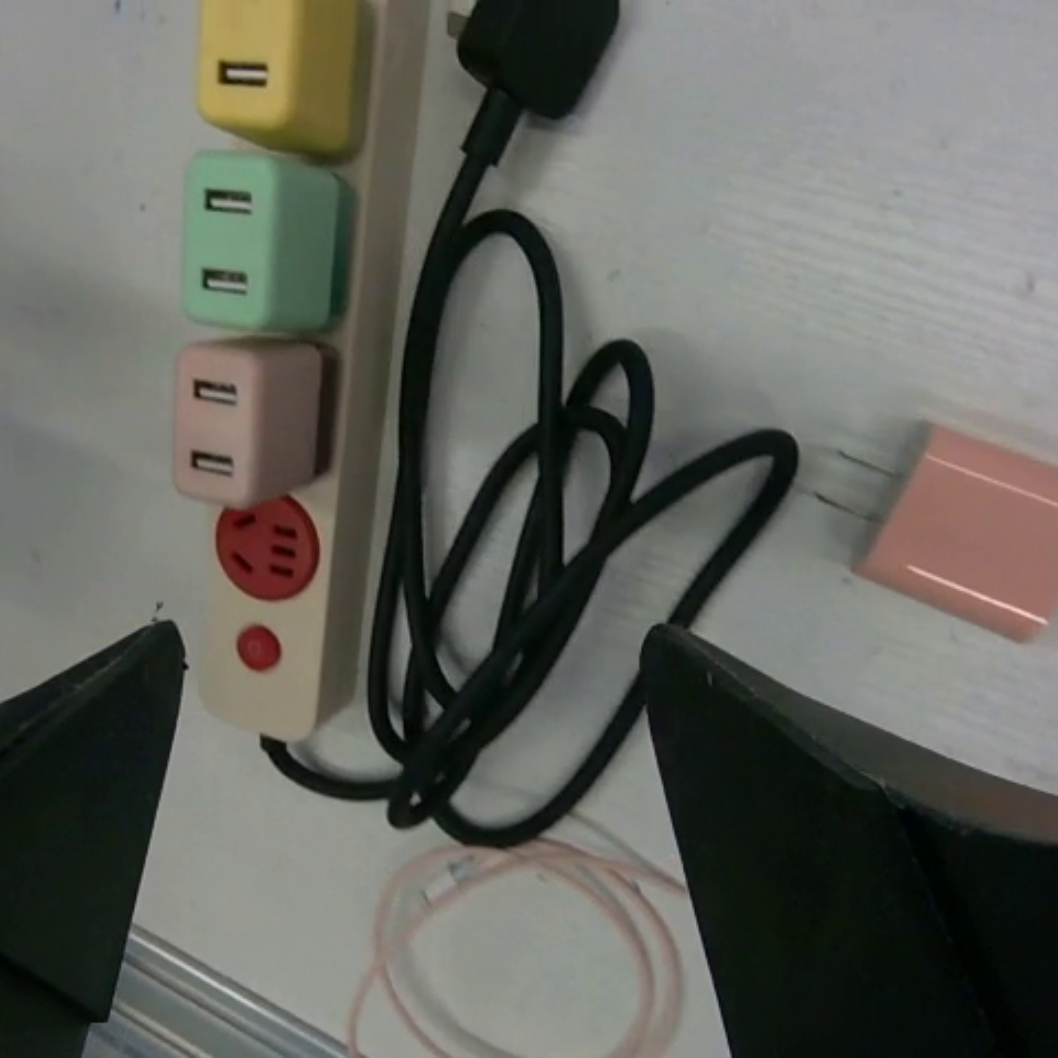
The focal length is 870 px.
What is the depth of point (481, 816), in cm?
30.2
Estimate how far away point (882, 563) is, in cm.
21.5
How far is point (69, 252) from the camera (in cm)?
31.1
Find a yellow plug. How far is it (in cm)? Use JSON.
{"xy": [276, 87], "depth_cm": 19.2}
